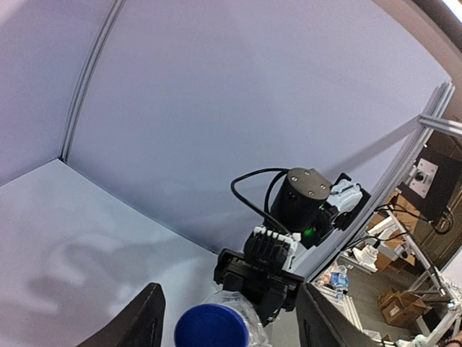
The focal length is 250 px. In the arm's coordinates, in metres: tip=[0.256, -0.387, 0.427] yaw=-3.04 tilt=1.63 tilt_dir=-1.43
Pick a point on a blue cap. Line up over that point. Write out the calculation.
Blue cap: pixel (209, 324)
Spot straight below the gripper: (226, 299)
Offset right in the image ≈ -0.003 m
Offset up in the image ≈ -0.011 m
Image right, in the arm's axes = (cos(yaw), sin(yaw)) = (cos(-3.04), sin(-3.04)) = (-0.995, -0.101)
Image up, in the arm's axes = (-sin(yaw), cos(yaw)) = (0.101, -0.995)
Move = offset right * image right + offset up * image up = -0.003 * (-0.995, -0.101) + (-0.011) * (0.101, -0.995) = (0.002, 0.011) m
Target = tip + move = (0.256, -0.387) + (0.002, 0.011) = (0.258, -0.376) m
Distance to move = sqrt(0.002^2 + 0.011^2) = 0.011 m
Already lined up (within 0.02 m)? 0.011 < 0.02, so yes
